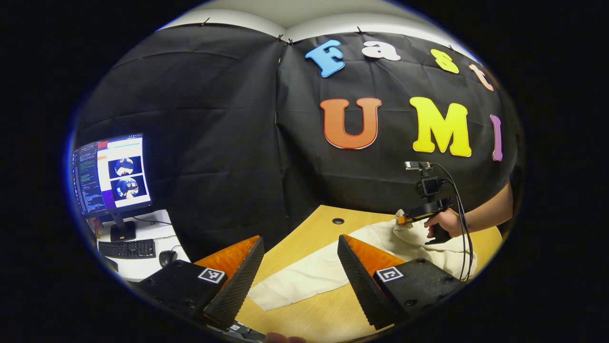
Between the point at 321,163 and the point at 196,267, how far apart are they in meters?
0.754

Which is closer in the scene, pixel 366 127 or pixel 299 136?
pixel 366 127

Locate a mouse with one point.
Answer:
[166, 257]

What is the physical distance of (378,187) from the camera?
662 mm

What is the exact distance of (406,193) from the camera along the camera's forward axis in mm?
592

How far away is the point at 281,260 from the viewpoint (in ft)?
1.174

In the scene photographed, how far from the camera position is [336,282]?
0.890ft

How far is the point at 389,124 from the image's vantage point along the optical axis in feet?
1.910

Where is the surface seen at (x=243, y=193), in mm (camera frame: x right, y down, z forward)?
(-310, 109, 733)

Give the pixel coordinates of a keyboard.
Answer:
[126,247]

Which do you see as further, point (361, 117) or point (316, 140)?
point (316, 140)

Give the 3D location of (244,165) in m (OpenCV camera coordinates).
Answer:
(-0.297, -0.054, 0.724)

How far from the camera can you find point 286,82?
73.3 cm

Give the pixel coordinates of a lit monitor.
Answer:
(110,174)

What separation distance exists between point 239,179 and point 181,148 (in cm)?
34.7

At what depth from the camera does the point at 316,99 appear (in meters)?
0.740

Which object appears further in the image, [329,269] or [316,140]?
[316,140]

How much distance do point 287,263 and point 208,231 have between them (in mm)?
549

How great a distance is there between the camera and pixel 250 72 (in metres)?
0.637

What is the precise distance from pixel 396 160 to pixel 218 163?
82.9 cm
